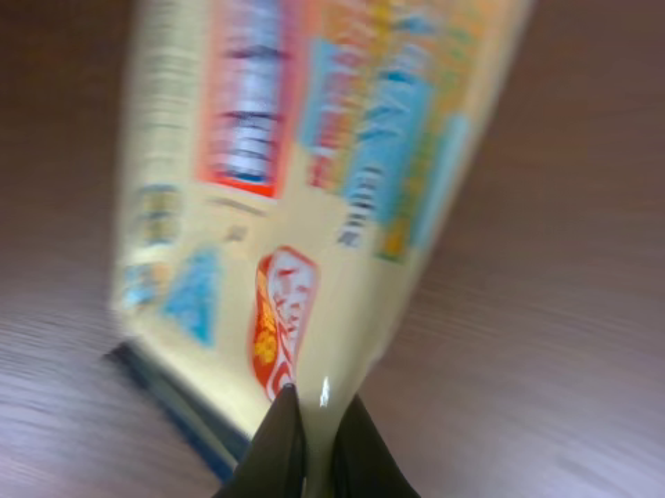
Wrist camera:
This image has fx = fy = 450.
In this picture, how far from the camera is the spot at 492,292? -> 16.5 centimeters.
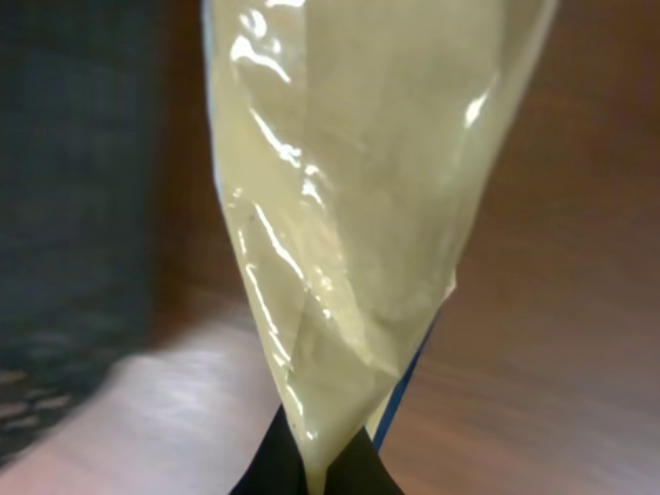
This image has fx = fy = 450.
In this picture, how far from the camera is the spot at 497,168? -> 23.5 centimeters.
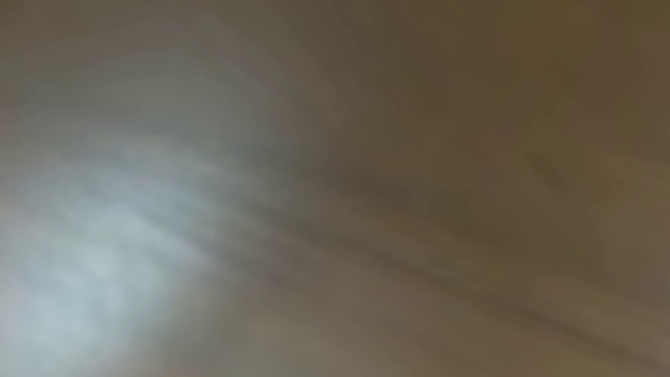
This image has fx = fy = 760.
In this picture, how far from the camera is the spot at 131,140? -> 28.3 centimeters.
